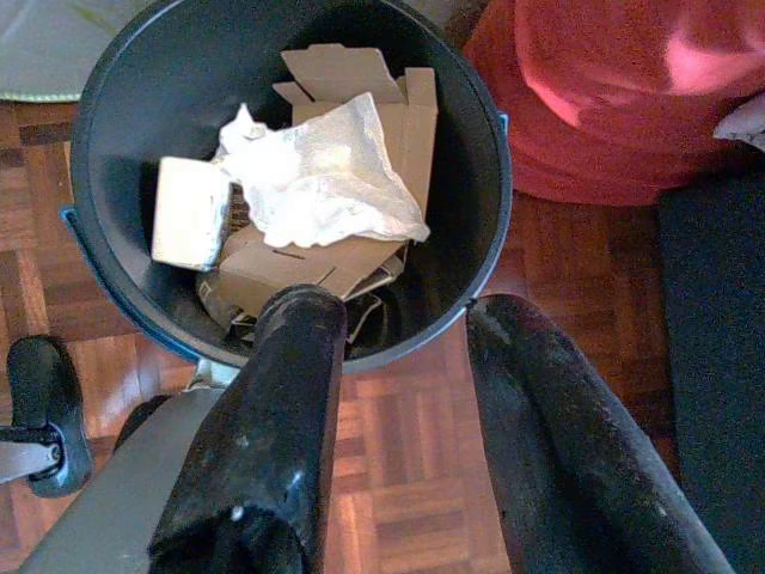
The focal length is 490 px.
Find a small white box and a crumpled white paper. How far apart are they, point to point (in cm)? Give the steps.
Small white box: at (191, 213), depth: about 40.4 cm
Crumpled white paper: at (323, 179), depth: about 46.7 cm
Difference across the image: about 11.0 cm
Depth difference = 46.7 - 40.4 = 6.3 cm
Distance = sqrt(difference across the image^2 + depth difference^2) = sqrt(11.0^2 + 6.3^2) = 12.7 cm
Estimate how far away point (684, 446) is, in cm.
67.3
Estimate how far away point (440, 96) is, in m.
0.435
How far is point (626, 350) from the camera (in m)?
0.702
